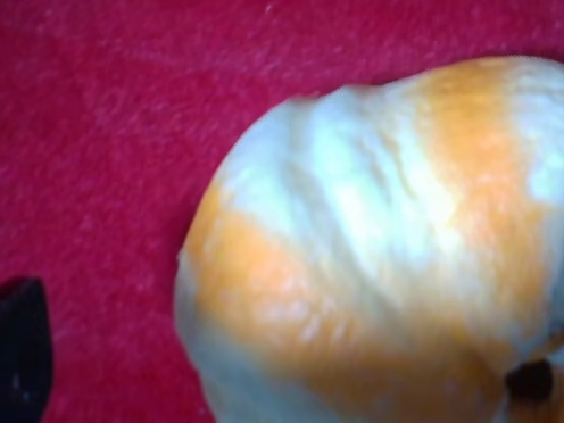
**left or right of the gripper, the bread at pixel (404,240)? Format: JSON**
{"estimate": "right"}

